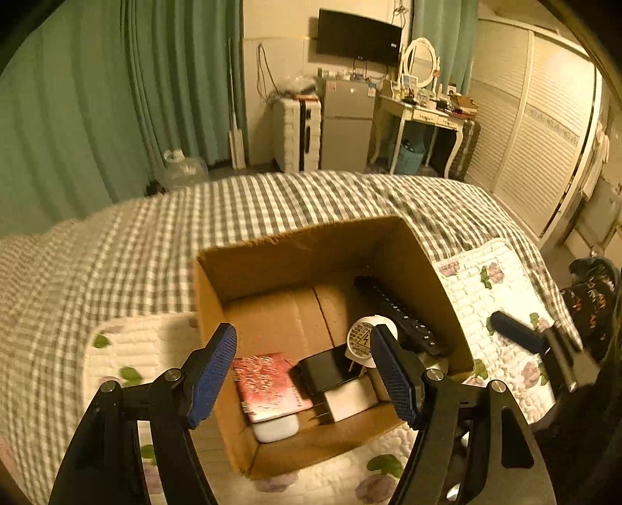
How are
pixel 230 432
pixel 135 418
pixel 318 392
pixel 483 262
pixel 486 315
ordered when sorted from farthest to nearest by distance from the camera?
pixel 483 262
pixel 486 315
pixel 318 392
pixel 230 432
pixel 135 418

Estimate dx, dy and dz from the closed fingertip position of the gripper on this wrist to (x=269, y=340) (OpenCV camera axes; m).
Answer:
(-0.036, 0.049, 0.132)

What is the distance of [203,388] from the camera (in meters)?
0.075

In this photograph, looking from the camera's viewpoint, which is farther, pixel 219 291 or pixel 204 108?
pixel 204 108

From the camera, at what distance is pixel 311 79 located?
1.334 meters

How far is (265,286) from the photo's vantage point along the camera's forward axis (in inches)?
11.05

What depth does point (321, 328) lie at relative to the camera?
0.276m

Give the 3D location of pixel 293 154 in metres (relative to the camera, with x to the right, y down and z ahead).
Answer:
(-0.061, -0.807, 1.596)

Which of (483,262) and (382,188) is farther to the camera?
(382,188)

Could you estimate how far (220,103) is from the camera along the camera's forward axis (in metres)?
1.536

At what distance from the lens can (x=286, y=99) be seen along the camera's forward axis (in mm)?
1335

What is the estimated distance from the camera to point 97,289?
252 millimetres

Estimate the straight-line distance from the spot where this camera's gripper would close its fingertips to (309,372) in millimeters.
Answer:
105

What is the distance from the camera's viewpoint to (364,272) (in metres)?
0.319

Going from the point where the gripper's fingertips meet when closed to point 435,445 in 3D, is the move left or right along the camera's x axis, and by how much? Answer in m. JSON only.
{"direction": "right", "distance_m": 0.037}

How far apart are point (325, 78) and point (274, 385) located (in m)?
1.775

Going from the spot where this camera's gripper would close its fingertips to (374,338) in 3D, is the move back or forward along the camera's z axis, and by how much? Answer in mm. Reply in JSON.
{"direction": "back", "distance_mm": 21}

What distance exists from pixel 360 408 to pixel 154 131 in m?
2.217

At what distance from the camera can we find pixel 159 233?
1.097ft

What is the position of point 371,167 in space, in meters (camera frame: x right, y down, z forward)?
(0.629, -0.898, 1.978)

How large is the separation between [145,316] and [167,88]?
1.992 m

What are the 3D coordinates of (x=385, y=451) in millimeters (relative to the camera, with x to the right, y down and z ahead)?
(95, 211, 200)

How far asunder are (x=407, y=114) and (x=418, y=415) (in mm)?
1941

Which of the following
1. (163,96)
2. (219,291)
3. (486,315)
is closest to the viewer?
(219,291)

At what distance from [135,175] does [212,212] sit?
163.5cm

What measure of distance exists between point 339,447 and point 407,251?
20.3 cm
